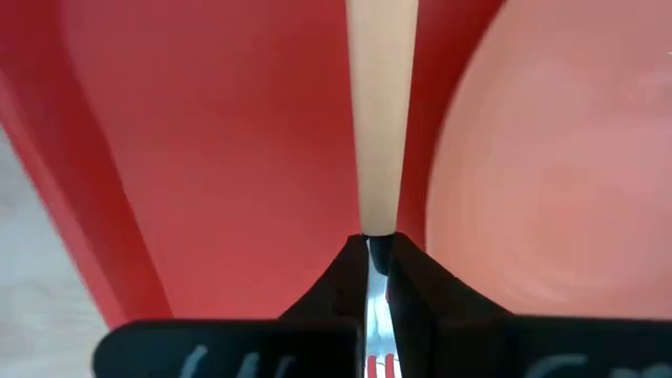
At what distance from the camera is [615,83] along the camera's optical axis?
152 millimetres

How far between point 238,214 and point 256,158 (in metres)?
0.03

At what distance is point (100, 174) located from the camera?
0.473 ft

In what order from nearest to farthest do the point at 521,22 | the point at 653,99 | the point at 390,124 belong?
1. the point at 390,124
2. the point at 521,22
3. the point at 653,99

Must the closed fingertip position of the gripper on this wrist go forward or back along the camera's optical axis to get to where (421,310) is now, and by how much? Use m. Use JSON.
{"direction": "back", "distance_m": 0.046}

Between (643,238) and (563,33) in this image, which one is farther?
(643,238)

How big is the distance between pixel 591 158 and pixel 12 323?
0.29 m

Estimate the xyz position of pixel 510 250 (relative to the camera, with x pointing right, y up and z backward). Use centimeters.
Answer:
(9.1, -3.1, -17.7)

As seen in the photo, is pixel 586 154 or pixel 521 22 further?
pixel 586 154

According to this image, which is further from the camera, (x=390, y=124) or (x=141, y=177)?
(x=141, y=177)

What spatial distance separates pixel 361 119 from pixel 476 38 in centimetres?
9.1

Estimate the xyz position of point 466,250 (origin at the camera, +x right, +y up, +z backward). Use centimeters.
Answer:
(6.3, -3.0, -16.7)

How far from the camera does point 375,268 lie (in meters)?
0.09

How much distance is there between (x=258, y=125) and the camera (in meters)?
0.15

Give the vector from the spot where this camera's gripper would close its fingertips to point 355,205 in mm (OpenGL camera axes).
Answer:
(-2, 11, -58)

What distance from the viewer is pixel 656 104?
0.518 ft

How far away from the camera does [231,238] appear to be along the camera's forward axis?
16.6 centimetres

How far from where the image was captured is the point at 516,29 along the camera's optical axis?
0.418 feet

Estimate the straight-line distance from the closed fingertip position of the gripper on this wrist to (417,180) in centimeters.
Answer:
6.4

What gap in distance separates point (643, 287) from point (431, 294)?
0.688ft

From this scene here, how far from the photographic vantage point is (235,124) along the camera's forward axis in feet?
0.48

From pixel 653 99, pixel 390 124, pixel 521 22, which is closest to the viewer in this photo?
pixel 390 124

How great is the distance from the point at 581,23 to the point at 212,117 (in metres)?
0.16

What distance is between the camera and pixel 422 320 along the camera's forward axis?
62mm

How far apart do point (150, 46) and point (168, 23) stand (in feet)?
0.04

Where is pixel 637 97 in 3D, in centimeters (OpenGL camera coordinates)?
(13.9, 4.3, -15.5)

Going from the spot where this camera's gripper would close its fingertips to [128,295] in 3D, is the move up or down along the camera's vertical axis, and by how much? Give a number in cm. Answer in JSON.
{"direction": "down", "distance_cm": 3.3}
